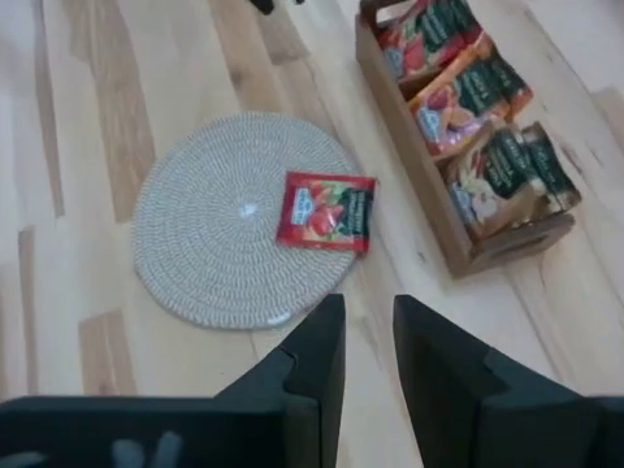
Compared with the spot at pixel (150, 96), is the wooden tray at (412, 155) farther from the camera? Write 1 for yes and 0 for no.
0

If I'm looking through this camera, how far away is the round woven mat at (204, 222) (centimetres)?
35.8 centimetres

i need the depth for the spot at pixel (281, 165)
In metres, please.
0.370 metres

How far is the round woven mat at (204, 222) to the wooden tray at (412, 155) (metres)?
0.180 metres

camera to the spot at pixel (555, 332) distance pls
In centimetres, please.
30.1 centimetres

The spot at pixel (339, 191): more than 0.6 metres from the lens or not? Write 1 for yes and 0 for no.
0

